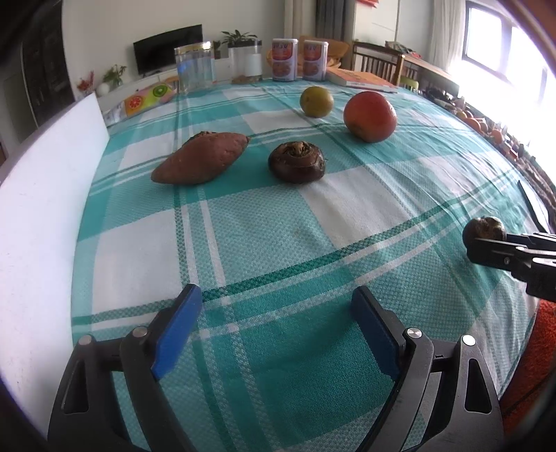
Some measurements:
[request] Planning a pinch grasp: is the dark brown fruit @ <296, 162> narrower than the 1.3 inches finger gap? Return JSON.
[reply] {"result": false}
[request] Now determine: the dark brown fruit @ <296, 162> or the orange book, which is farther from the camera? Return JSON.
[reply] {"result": "orange book"}
